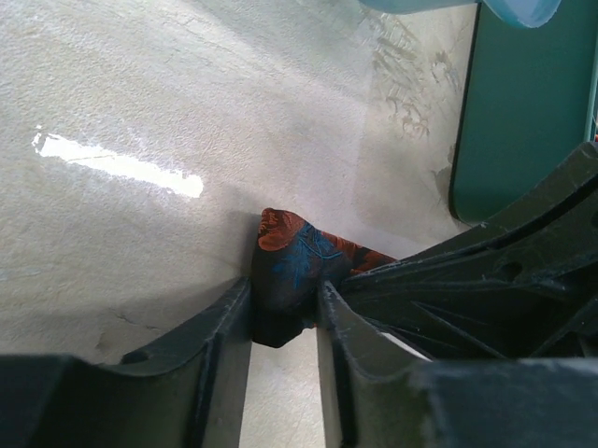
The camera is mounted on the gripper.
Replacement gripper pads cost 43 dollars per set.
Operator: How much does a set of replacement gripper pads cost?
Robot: A set of replacement gripper pads costs 43 dollars.
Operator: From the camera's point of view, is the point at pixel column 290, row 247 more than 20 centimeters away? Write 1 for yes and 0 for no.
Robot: 0
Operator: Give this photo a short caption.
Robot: Gripper at dark cloth on a pale surface
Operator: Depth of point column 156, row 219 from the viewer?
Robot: Somewhere near 12.7 centimeters.
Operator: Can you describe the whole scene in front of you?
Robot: Your two dark gripper fingers are at a piece of dark fabric with reddish-brown and blue areas, lying on a pale, speckled surface. More black, creased material stretches off to the right. A dark green object and part of a light blue object are visible towards the top right, and a bright streak of light shines on the surface at the left.
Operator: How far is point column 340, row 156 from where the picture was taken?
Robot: About 19.1 centimeters.
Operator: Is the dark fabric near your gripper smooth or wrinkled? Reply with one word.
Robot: Wrinkled
